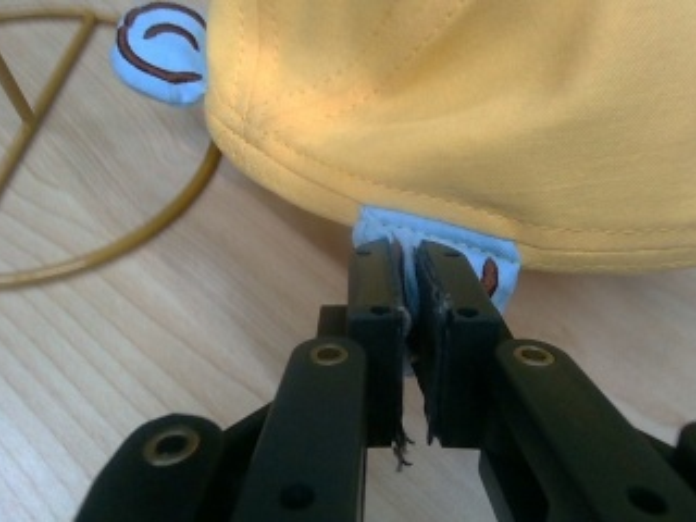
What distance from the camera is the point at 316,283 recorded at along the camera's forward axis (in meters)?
0.185

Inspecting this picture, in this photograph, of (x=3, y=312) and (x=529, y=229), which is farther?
(x=3, y=312)

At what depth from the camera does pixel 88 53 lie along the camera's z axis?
234mm

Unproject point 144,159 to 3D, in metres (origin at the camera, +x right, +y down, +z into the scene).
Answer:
(-0.088, -0.044, 0.206)

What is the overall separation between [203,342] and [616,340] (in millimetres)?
161

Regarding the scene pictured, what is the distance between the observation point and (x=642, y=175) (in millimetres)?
121

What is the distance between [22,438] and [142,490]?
127 millimetres

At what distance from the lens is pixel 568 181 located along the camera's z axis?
0.404 feet

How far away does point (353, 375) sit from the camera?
68 millimetres

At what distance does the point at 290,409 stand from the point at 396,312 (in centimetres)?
2.6

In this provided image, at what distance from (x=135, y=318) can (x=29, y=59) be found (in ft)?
0.499

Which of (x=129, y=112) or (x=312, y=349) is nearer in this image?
(x=312, y=349)

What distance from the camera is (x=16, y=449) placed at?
0.476 feet

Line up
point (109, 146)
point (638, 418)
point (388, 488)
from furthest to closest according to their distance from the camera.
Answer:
1. point (109, 146)
2. point (638, 418)
3. point (388, 488)

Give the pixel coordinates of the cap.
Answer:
[503, 107]

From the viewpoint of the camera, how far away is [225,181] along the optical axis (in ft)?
0.672

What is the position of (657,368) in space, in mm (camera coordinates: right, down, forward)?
(123, 43, 184)

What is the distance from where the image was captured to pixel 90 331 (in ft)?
0.544
